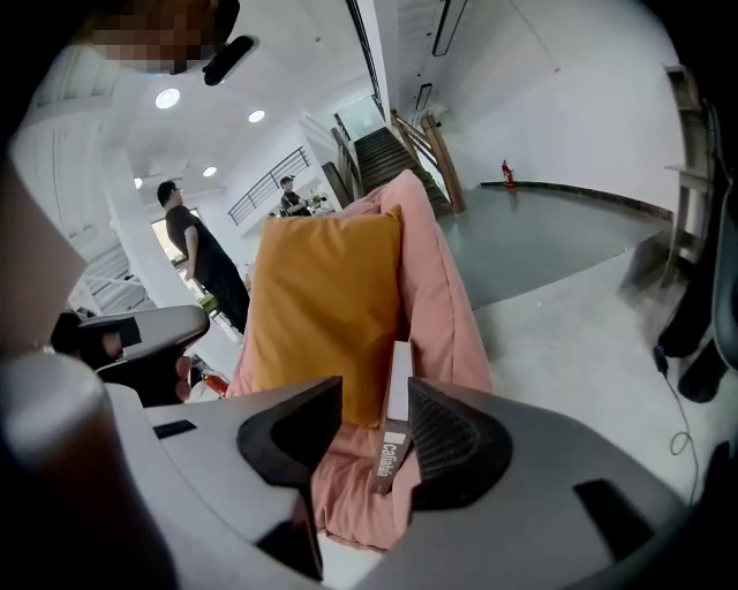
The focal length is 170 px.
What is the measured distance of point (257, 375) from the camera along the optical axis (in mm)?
348

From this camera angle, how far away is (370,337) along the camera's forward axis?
0.325 meters

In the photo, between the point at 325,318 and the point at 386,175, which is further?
the point at 386,175

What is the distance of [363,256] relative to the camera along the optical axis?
32.0cm

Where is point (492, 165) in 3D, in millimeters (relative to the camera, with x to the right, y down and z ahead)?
(2248, -2363, 2374)

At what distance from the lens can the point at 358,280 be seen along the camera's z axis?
31.8 cm

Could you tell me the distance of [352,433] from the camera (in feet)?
1.183

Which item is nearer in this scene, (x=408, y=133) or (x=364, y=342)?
(x=364, y=342)

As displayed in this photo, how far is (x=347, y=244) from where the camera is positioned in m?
0.322

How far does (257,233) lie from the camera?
5.938m

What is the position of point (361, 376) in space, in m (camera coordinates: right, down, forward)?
(-0.018, 0.165, 0.327)

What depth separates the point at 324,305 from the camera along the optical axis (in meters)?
0.321

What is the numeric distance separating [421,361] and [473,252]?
113.7cm

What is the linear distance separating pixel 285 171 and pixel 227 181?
2435mm

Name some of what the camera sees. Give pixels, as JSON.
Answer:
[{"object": "book", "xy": [397, 414]}]

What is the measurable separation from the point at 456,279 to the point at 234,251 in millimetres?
7395

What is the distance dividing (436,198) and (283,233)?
255.7cm

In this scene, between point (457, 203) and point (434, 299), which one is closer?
point (434, 299)
